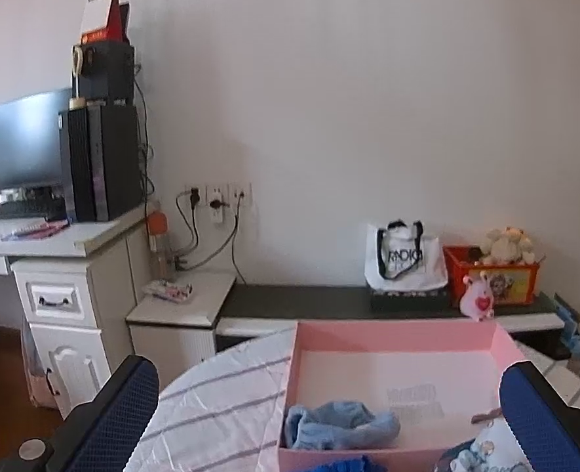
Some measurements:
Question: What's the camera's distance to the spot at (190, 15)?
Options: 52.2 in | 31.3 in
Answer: 52.2 in

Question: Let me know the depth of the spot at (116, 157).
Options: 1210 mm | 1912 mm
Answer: 1210 mm

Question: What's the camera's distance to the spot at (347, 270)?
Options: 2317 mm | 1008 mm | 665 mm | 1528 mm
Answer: 1528 mm

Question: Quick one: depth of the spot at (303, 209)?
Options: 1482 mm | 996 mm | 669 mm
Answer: 1482 mm

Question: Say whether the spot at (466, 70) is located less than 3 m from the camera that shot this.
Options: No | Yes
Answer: Yes

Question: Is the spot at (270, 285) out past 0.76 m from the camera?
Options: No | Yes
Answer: Yes

